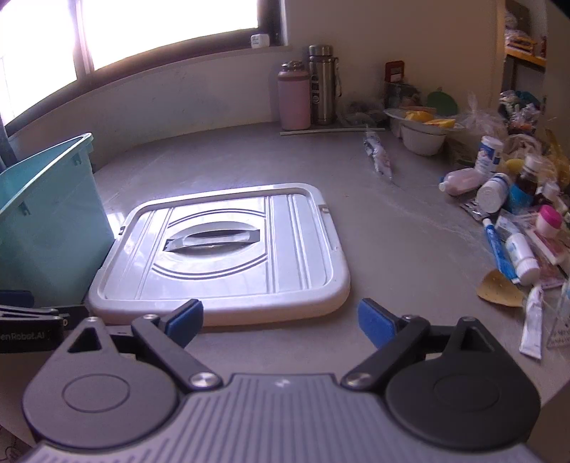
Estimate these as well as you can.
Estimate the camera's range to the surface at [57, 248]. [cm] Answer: approximately 22.1 cm
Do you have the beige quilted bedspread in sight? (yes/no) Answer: no
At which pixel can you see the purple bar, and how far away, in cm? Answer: No purple bar in view, so I can't say.
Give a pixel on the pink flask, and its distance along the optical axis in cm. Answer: [294, 96], 60.6 cm
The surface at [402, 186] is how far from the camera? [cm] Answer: approximately 41.5 cm
